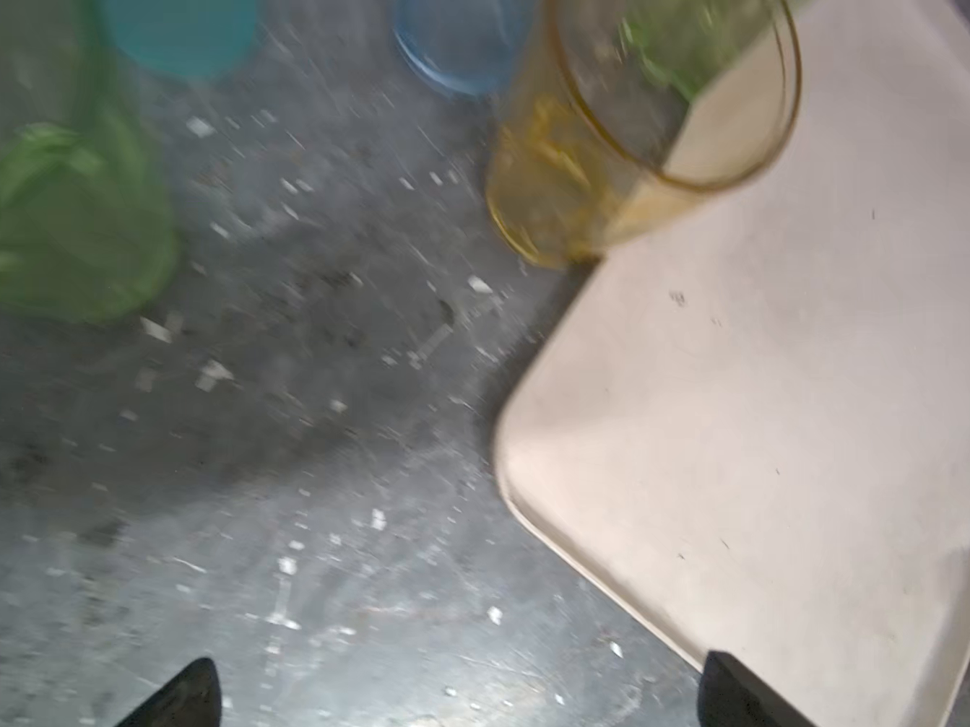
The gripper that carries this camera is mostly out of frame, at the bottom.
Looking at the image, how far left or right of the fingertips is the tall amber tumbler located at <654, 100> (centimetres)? To be in line with the tall amber tumbler located at <654, 100>, the fingertips should slide 9.4 centimetres to the right.
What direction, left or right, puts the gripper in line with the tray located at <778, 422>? Relative to the end effector, the tray located at <778, 422> falls on the right.
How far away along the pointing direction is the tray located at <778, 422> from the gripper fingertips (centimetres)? The fingertips would come level with the tray located at <778, 422> after a forward move of 15.5 centimetres.
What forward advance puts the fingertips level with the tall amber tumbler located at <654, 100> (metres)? Looking down the gripper's axis, the fingertips are behind the tall amber tumbler located at <654, 100> by 0.215 metres.
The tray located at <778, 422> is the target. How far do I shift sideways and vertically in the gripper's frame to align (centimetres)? The sideways and vertical offset from the gripper's axis to the tray located at <778, 422> is 16.0 centimetres to the right and 2.6 centimetres down.
